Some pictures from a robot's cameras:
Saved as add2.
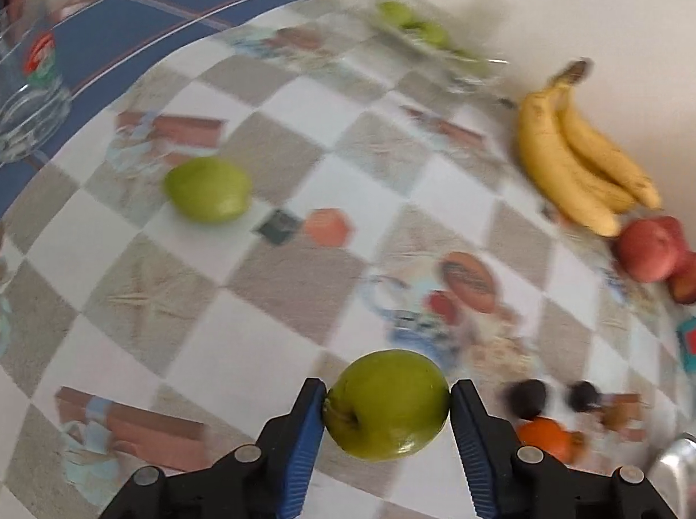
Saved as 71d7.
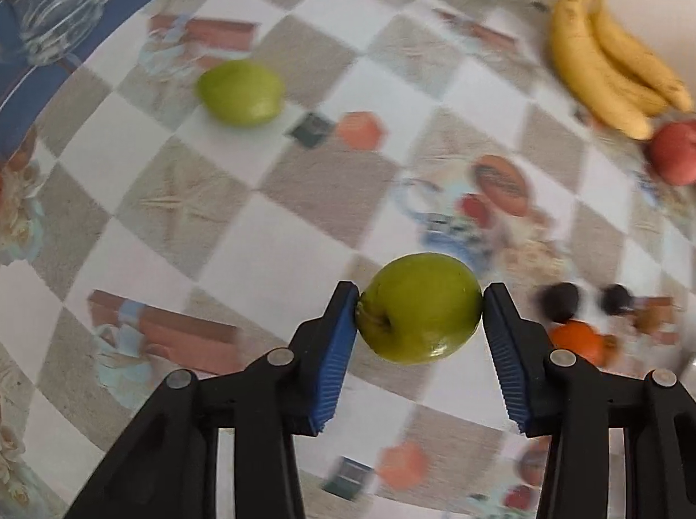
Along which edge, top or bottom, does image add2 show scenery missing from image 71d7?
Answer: top
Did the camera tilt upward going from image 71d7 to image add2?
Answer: yes
